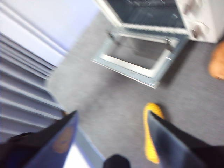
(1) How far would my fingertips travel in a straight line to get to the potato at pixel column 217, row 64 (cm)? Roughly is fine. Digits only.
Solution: 28
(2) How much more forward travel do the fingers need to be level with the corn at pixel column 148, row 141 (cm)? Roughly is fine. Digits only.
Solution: 16
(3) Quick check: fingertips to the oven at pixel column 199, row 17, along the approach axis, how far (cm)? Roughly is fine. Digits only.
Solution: 23
